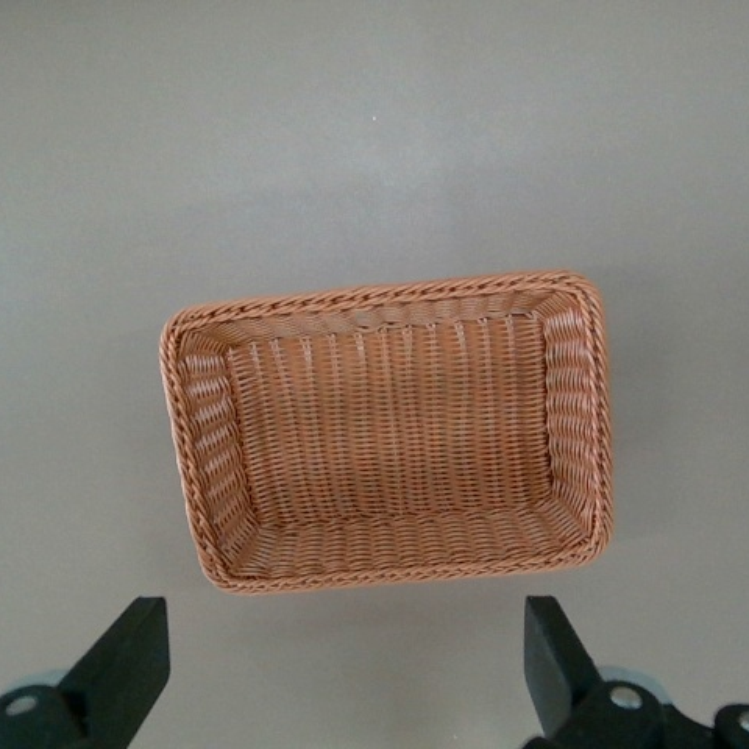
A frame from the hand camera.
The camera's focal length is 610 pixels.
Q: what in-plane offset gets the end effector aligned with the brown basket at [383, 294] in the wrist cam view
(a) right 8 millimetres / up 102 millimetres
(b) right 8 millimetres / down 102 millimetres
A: a
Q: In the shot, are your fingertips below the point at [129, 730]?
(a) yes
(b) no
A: b
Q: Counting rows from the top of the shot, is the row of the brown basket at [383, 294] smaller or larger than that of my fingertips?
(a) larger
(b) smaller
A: b
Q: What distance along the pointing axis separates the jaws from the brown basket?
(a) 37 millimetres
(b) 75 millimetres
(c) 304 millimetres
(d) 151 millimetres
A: c
